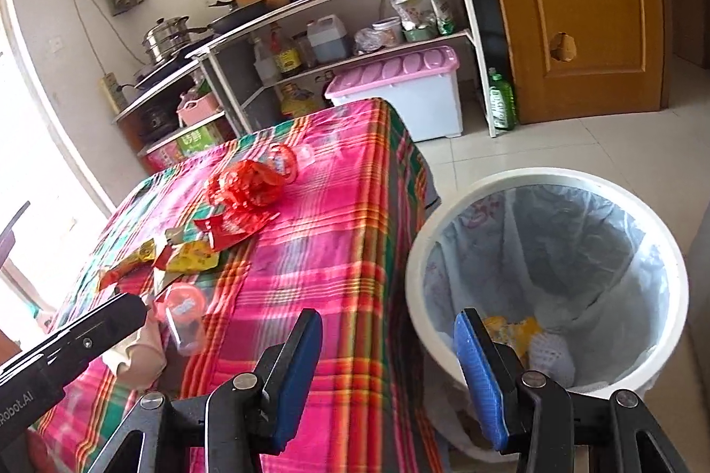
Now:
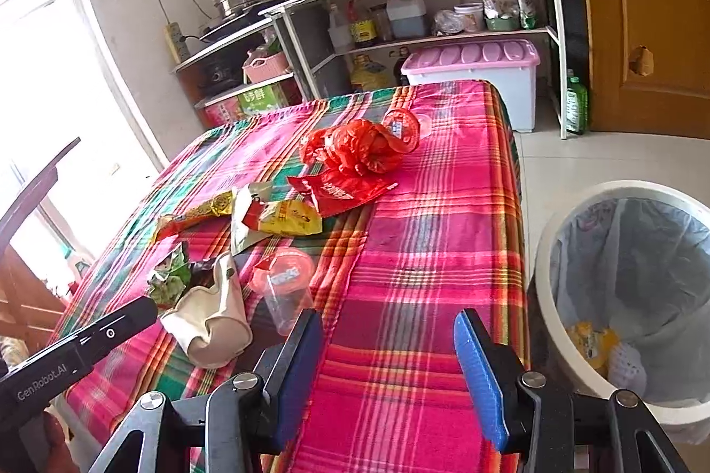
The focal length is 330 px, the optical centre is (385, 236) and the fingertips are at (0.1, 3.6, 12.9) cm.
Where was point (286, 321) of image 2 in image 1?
[189, 344]
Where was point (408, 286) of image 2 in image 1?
[277, 304]
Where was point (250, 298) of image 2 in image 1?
[166, 328]
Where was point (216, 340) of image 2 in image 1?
[136, 364]
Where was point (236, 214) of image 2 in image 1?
[156, 259]
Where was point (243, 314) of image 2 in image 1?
[159, 342]
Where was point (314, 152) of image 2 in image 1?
[215, 194]
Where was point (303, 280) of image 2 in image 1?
[200, 309]
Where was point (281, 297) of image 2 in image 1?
[183, 325]
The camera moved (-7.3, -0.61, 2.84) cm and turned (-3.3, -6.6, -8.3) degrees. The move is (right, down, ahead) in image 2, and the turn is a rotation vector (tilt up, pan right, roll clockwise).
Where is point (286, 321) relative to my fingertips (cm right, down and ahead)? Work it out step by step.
Match in image 1: (189, 344)
Lens distortion: too large to triangulate
Depth ≈ 20.0 cm
Right of the camera ≈ -6.4 cm
Down from the camera ≈ 5.4 cm
From the fingertips = (right, down, depth) - fingertips = (-6.4, 5.4, 20.0) - (0.1, 3.6, 12.9) = (-6.5, 1.8, 7.1) cm
Would the fingertips close on that exact spot? no
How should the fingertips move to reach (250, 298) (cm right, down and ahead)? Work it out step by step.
Match in image 1: (166, 328)
Lens distortion: too large to triangulate
Depth ≈ 23.8 cm
Right of the camera ≈ -10.5 cm
Down from the camera ≈ 4.8 cm
From the fingertips = (right, down, depth) - fingertips = (-10.5, 4.8, 23.8) - (0.1, 3.6, 12.9) = (-10.6, 1.2, 10.9) cm
Would the fingertips close on that exact spot? no
